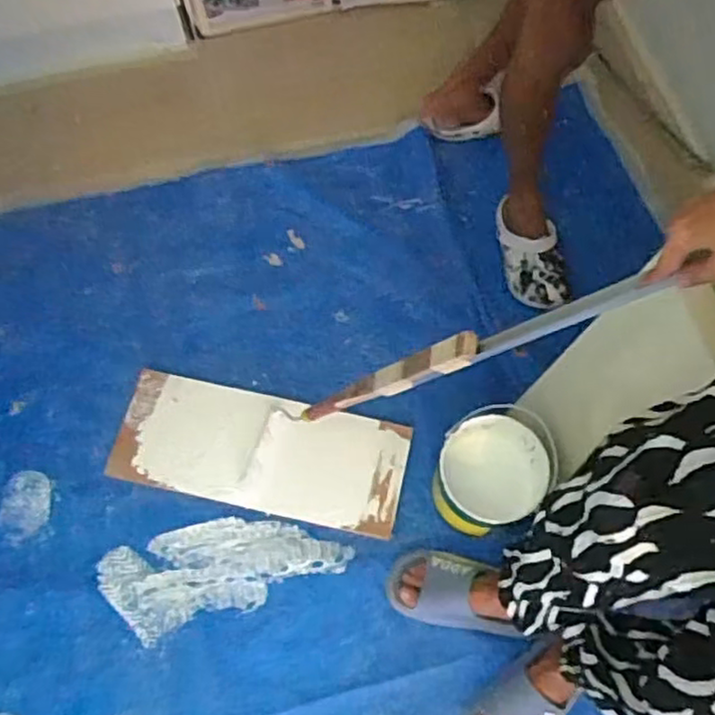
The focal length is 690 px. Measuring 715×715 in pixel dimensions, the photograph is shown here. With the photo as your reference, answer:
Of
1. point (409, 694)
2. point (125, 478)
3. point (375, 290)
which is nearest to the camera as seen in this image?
point (409, 694)

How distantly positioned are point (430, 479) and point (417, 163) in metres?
0.70

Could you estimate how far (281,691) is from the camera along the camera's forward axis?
116.9 centimetres

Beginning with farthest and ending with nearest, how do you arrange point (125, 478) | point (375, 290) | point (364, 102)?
point (364, 102) → point (375, 290) → point (125, 478)

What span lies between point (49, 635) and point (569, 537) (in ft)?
3.09

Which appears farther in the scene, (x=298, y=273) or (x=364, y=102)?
(x=364, y=102)

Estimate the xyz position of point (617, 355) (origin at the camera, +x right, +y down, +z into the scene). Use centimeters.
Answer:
(40.8, -0.3, 108.6)

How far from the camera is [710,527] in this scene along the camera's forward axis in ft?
1.76

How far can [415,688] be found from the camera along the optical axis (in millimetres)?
1168

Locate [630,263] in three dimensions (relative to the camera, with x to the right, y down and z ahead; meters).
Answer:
(0.569, -0.195, 1.444)

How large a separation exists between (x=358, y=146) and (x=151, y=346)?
0.65 meters

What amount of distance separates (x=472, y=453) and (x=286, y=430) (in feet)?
1.11

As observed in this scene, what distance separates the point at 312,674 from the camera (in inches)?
46.42

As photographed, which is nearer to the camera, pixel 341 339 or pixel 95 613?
pixel 95 613

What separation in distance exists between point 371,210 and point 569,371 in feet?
1.96

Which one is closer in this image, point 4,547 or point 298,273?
point 4,547

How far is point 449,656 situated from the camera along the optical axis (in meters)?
1.19

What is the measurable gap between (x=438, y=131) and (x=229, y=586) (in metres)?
1.03

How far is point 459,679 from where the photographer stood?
1.17 m

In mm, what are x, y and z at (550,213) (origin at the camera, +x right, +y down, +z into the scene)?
(398, -296, 1423)

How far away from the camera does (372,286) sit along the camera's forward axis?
4.744ft

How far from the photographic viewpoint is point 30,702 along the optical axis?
1169 mm

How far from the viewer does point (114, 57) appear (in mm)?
1658
